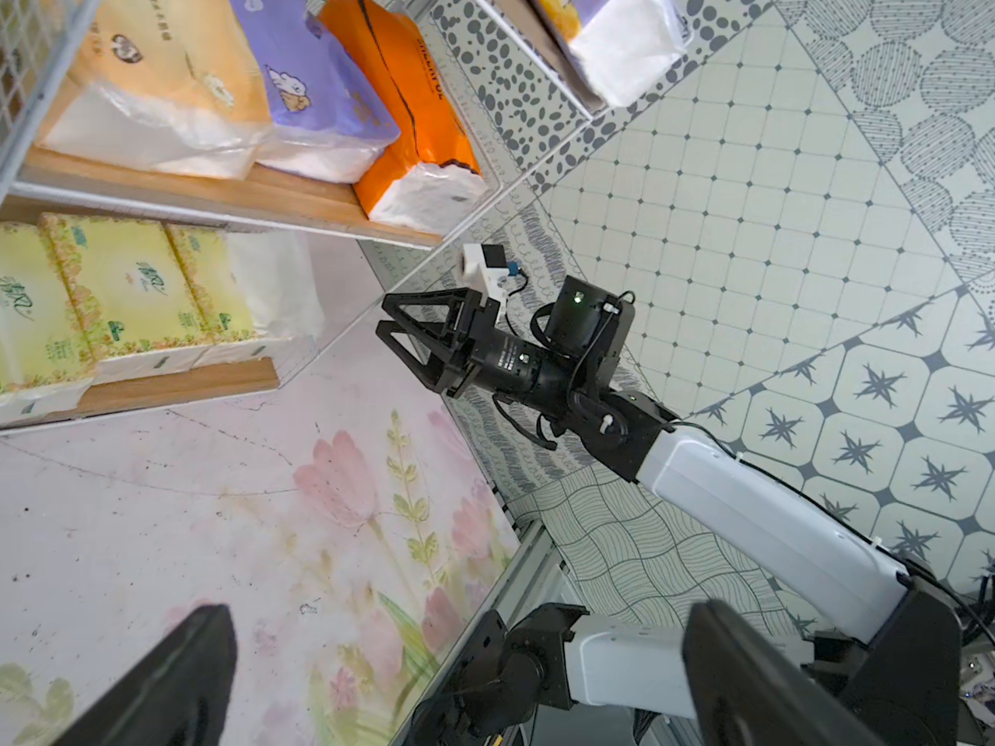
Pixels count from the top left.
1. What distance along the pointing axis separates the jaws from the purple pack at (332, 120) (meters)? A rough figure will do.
0.27 m.
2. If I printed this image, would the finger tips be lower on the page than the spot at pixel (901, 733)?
No.
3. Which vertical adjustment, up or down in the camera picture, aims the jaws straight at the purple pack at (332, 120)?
Up.
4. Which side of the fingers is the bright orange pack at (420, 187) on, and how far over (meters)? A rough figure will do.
Left by 0.03 m.
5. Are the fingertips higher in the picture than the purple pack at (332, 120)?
No.
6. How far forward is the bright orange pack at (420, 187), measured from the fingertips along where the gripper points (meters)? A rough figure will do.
0.30 m.
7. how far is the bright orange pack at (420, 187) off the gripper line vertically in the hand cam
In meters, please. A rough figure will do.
Up by 0.01 m.
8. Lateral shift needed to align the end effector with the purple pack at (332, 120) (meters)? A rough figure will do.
Left by 0.08 m.
